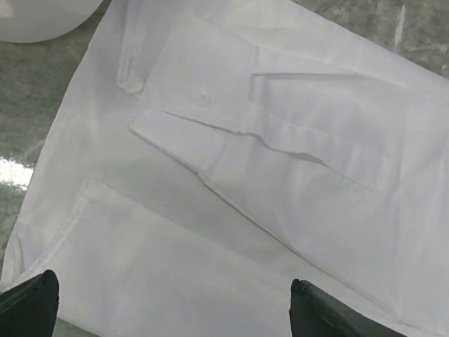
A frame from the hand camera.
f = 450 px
Seen from the wrist camera, the white cloth at 408,190 is offset from the fingertips by 166 mm to the right.
Ignoring sideways offset, the white cloth at 408,190 is ahead of the fingertips along the gripper's pointing direction by 155 mm.
